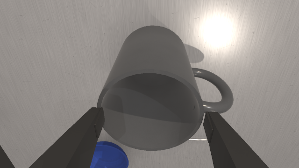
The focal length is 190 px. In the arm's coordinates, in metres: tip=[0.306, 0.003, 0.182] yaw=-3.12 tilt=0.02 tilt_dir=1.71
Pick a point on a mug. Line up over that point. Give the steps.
Mug: pixel (155, 96)
Going straight down, the gripper lands at: (155, 59)
Error right in the image: about 0.002 m
Error up in the image: about -0.037 m
Image right, in the arm's axes = (cos(yaw), sin(yaw)) = (cos(-3.12), sin(-3.12)) = (-1.000, -0.022)
Image up, in the arm's axes = (-sin(yaw), cos(yaw)) = (0.022, -1.000)
Move = error right * image right + error up * image up = 0.002 * (-1.000, -0.022) + (-0.037) * (0.022, -1.000) = (-0.003, 0.037) m
Goal = tip + move = (0.306, 0.003) + (-0.003, 0.037) = (0.303, 0.040) m
Distance to move = sqrt((-0.003)^2 + 0.037^2) = 0.037 m
Lined up before moving (within 0.02 m)? 0.037 >= 0.02, so no
